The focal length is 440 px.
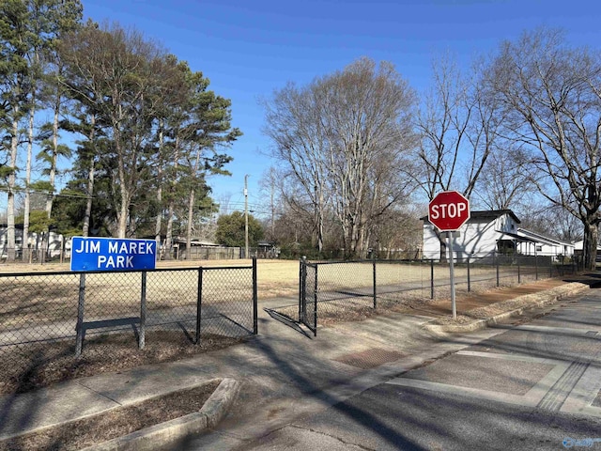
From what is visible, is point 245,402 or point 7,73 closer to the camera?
point 245,402

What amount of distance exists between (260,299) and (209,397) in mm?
8403

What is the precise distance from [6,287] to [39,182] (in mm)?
30458

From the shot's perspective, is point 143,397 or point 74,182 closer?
point 143,397

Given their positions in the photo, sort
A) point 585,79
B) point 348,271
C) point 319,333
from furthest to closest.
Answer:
point 585,79
point 348,271
point 319,333

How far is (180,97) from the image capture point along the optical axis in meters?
46.0

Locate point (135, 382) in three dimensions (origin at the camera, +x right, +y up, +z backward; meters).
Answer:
(-1.99, -1.90, -5.32)

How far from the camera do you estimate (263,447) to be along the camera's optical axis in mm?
3916

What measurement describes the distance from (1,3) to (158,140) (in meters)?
18.5

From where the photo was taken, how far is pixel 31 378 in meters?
5.29

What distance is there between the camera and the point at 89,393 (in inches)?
193

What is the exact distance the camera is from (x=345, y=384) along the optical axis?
5883mm

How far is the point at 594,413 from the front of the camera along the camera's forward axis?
4.49 metres

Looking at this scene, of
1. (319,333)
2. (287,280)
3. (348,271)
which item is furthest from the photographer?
(348,271)

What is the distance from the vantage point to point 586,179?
33062 mm

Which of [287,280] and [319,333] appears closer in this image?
[319,333]

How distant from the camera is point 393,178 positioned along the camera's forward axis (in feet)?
148

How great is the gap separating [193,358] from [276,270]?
24.1m

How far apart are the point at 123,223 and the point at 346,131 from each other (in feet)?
77.0

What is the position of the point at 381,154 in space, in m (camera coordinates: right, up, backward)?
(7.99, 6.98, -43.34)

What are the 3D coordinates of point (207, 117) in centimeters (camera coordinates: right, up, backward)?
(-1107, 1274, -5219)

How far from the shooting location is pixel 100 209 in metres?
52.8

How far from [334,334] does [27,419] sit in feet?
18.4
